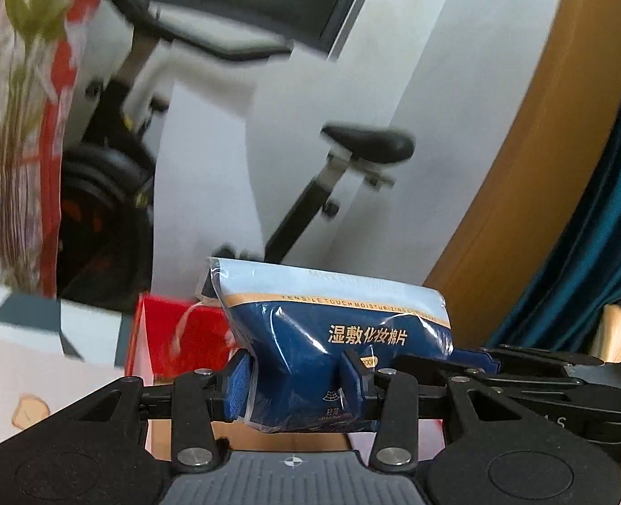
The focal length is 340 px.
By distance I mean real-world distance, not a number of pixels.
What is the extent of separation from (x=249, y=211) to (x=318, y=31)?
0.723 metres

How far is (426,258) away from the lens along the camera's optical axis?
80.7 cm

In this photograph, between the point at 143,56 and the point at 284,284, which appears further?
the point at 143,56

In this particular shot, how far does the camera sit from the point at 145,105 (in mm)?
684

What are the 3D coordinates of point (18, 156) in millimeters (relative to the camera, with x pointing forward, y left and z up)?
(386, 479, 173)

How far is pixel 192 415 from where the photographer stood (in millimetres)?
70

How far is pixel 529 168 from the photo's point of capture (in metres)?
0.617

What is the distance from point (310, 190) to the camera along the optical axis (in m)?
0.886

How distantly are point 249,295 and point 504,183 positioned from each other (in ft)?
2.182

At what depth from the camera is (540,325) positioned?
0.766m

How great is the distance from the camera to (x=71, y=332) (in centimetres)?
34.1

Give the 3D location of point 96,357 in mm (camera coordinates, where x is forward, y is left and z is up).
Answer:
(331, 256, -123)

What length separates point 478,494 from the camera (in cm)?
4.1

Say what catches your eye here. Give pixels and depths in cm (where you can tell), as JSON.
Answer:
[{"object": "patterned cloth", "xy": [7, 370]}, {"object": "exercise bike", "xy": [346, 153], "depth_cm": 88.3}]

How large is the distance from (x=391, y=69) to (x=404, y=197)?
0.480 meters

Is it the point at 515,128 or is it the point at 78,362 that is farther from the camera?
the point at 515,128

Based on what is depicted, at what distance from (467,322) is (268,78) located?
3.030 ft

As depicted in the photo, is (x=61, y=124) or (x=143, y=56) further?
(x=143, y=56)
